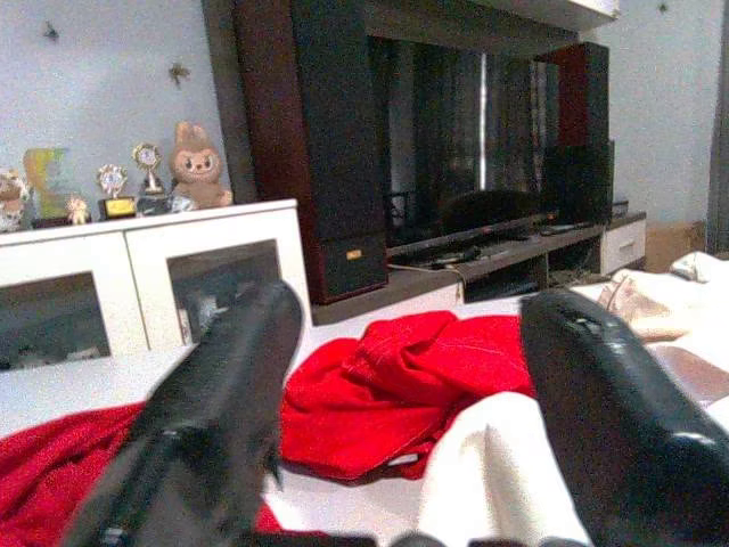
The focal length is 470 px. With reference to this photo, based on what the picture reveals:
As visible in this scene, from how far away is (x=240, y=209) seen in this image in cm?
100.8

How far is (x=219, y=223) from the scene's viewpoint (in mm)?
975

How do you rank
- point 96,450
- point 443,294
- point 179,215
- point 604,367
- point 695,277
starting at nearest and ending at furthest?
point 604,367 → point 96,450 → point 695,277 → point 179,215 → point 443,294

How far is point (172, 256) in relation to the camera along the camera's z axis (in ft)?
3.039

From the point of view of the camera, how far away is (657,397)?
0.206 ft

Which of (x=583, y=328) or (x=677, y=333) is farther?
(x=677, y=333)

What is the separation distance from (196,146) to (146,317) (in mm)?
539

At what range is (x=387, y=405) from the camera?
0.322m

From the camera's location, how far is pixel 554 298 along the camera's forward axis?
0.294 ft

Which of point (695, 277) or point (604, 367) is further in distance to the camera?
point (695, 277)

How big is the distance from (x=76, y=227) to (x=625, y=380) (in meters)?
0.949

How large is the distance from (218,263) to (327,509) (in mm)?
801

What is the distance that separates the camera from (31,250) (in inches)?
30.47

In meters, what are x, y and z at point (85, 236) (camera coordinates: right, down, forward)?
(-0.518, -0.065, 0.822)

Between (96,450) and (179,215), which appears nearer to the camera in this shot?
(96,450)

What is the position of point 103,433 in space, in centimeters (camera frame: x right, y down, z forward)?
(-17.9, 10.7, 30.3)

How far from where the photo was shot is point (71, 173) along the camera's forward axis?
41.88 inches

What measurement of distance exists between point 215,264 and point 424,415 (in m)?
0.795

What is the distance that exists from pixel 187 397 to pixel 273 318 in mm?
26

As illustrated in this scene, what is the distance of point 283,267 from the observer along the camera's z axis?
3.557 ft

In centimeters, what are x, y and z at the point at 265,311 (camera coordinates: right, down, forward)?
(-2.0, 0.7, 8.6)

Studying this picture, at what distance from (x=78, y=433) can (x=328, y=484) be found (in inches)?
6.50

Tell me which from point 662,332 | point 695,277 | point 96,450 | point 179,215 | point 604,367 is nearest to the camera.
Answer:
point 604,367
